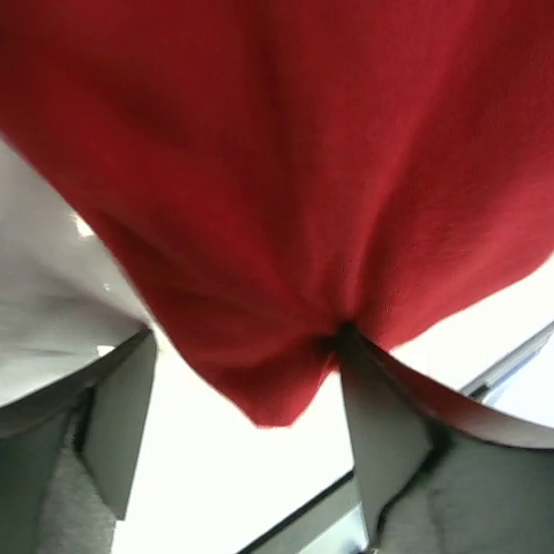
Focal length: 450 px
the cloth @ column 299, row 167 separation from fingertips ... 0.06 m
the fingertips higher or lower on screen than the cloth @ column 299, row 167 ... lower
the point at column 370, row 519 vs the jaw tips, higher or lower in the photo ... lower
